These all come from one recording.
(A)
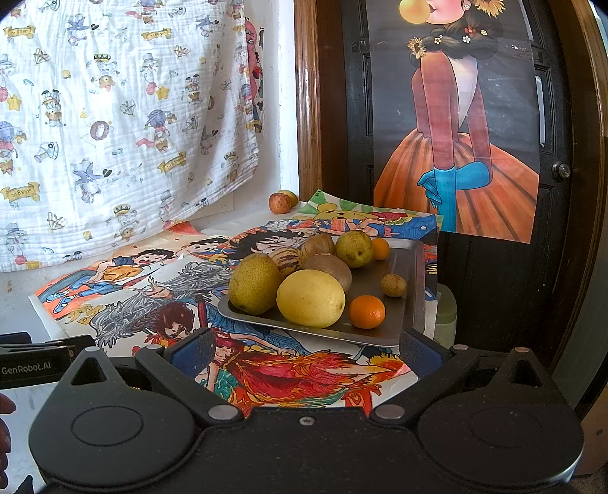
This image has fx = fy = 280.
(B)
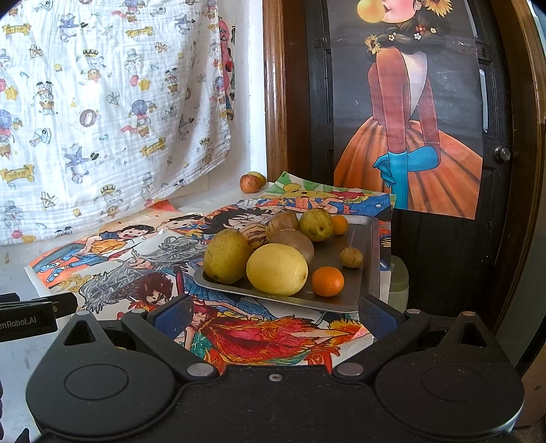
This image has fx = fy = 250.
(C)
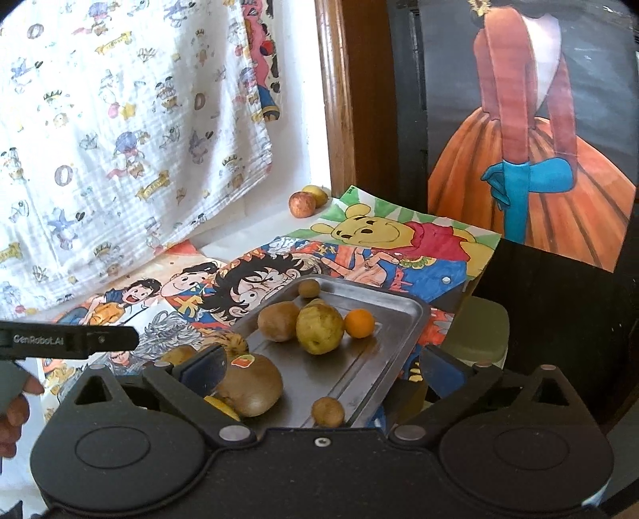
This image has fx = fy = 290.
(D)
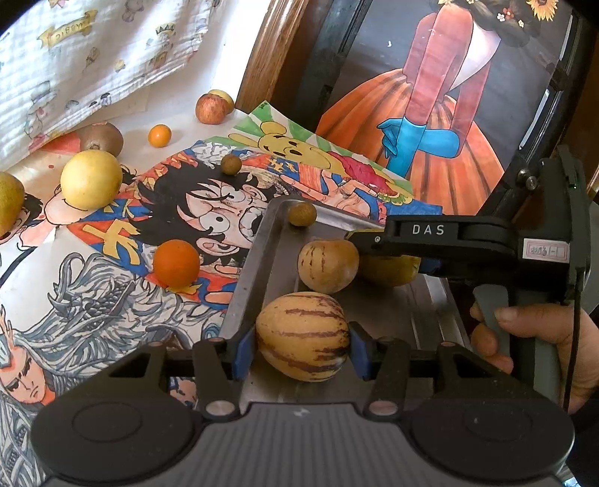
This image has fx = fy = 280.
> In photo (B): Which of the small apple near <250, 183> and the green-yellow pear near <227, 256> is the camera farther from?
the small apple
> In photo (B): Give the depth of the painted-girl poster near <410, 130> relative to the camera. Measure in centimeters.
about 77.9 centimeters
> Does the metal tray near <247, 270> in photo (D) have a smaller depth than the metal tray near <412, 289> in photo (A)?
yes
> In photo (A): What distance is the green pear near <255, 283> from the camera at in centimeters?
about 26.8 centimeters
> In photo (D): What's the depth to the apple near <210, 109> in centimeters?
about 42.4 centimeters
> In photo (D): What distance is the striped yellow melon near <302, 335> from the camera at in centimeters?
about 12.4 centimeters
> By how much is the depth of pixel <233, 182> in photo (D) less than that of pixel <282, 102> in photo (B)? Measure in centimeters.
43.8 centimeters
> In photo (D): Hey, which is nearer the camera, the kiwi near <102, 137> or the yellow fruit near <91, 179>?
the yellow fruit
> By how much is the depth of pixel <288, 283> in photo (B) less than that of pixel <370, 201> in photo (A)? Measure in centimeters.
75.4 centimeters
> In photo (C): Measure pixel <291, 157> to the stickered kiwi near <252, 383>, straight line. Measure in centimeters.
about 60.6 centimeters
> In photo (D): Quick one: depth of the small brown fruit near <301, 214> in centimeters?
about 27.9 centimeters
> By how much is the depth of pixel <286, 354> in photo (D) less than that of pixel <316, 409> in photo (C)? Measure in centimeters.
10.6 centimeters
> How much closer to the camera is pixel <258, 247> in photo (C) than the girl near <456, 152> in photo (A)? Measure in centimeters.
23.3 centimeters
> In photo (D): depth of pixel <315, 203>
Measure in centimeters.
about 31.3 centimeters
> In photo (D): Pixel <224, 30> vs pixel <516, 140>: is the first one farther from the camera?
no
